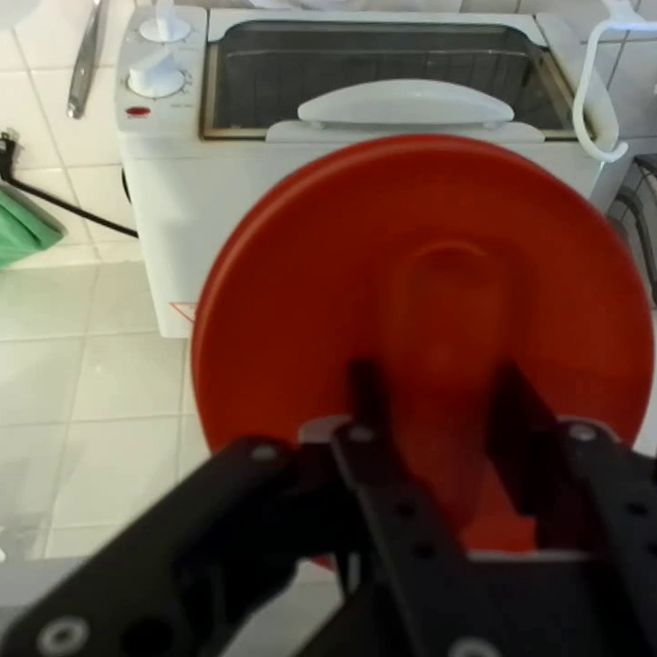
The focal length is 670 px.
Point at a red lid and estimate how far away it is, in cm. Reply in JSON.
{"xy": [420, 258], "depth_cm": 15.8}
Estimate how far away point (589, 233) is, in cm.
16.3
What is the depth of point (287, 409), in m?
0.17
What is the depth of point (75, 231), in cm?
77.4
